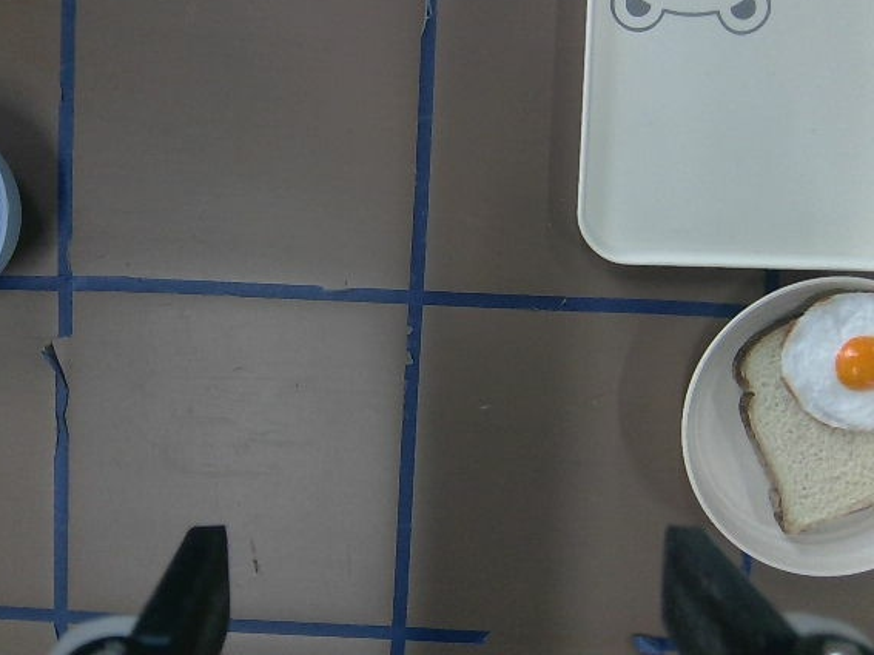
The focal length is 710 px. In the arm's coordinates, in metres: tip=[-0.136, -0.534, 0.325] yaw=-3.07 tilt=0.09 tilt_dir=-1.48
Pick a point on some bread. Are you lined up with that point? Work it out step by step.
Bread: at (817, 463)
Spot straight below the gripper: (408, 359)
Gap right in the image ≈ 0.271 m
Gap up in the image ≈ -0.073 m
Image right, in the arm's axes = (cos(yaw), sin(yaw)) = (cos(-3.07), sin(-3.07)) = (-0.997, -0.072)
Image up, in the arm's axes = (-sin(yaw), cos(yaw)) = (0.072, -0.997)
Move = gap right * image right + gap up * image up = 0.271 * (-0.997, -0.072) + (-0.073) * (0.072, -0.997) = (-0.275, 0.053) m
Goal = tip + move = (-0.136, -0.534) + (-0.275, 0.053) = (-0.411, -0.481) m
Length of the move = sqrt((-0.275)^2 + 0.053^2) = 0.280 m
Lined up (within 0.02 m)? 0.280 >= 0.02, so no
